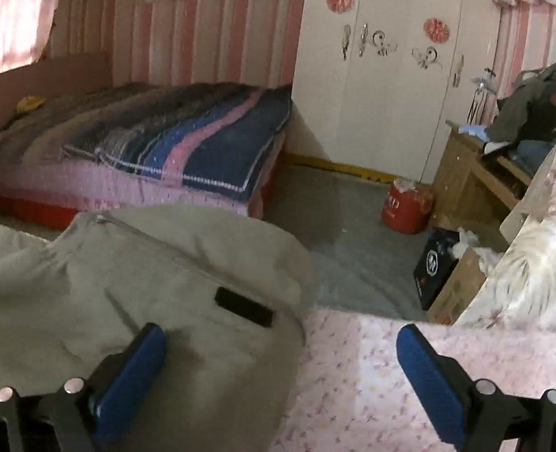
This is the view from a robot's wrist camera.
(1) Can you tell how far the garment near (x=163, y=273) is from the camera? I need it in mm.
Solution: 150 mm
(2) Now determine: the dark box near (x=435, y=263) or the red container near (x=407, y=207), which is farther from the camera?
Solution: the red container
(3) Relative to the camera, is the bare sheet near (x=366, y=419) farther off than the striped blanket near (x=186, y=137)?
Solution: no
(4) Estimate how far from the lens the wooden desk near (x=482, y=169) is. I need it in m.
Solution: 1.146 m
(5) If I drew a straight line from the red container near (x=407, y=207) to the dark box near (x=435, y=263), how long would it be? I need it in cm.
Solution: 53.3 cm
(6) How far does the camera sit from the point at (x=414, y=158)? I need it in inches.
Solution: 86.8 in
